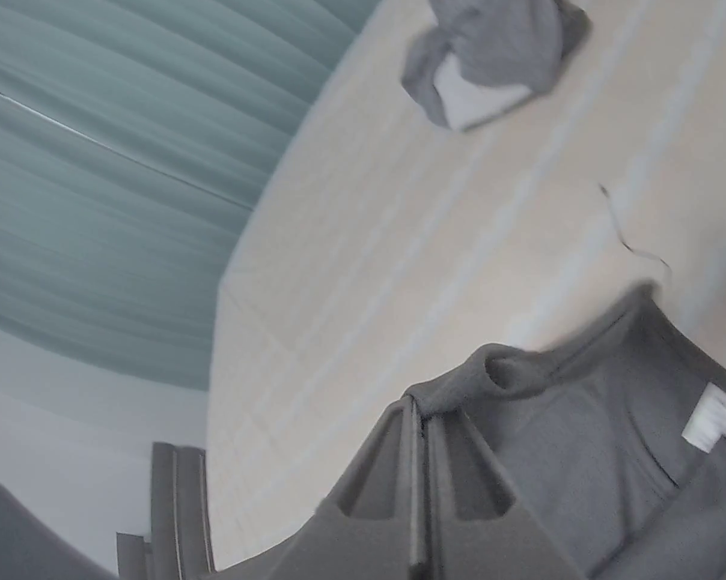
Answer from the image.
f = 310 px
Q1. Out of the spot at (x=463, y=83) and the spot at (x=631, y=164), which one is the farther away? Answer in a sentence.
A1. The spot at (x=463, y=83) is further away.

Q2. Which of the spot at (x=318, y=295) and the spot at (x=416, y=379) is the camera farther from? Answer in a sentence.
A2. The spot at (x=318, y=295) is further away.

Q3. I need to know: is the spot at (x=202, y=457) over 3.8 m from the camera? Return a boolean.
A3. False

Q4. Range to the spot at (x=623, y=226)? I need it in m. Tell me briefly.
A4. Looks like 0.155 m.

